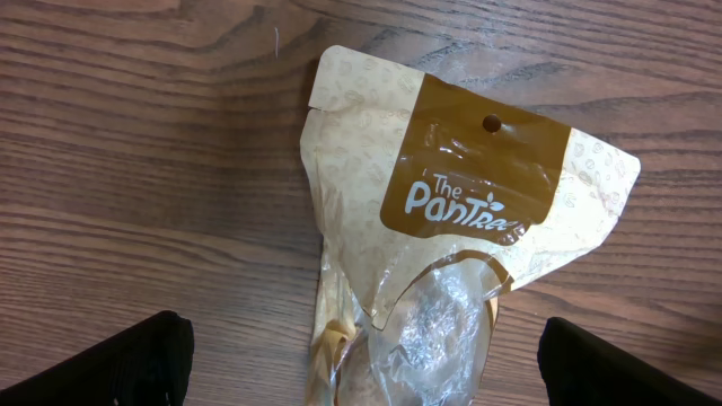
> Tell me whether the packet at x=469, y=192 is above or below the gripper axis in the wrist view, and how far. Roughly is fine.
up: 1 centimetre
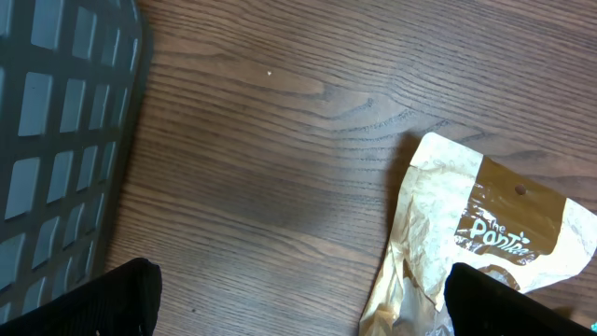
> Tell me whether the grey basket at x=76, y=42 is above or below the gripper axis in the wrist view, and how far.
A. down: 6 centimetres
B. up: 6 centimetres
B
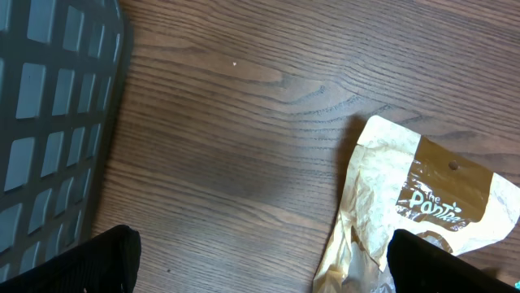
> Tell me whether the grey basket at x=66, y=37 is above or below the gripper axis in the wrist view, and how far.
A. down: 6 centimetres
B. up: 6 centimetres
B
